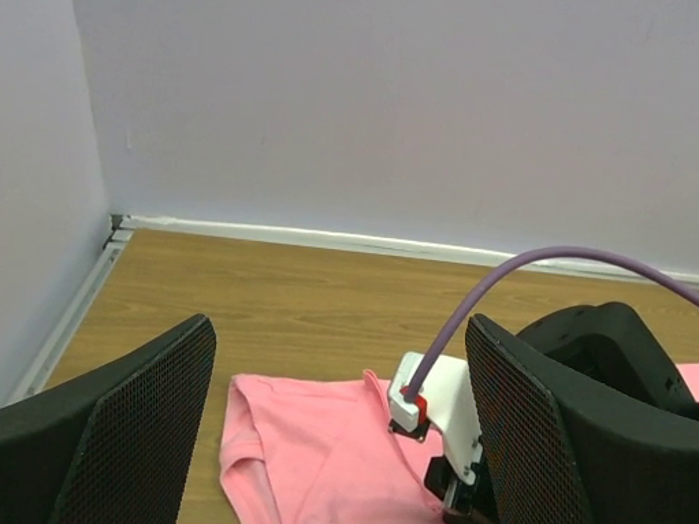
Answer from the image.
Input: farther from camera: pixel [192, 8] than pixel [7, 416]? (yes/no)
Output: Yes
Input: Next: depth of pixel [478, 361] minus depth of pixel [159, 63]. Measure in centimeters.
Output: -49.7cm
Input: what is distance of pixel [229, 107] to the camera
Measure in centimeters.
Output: 66.9cm
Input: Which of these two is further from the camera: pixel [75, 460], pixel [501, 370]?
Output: Pixel [501, 370]
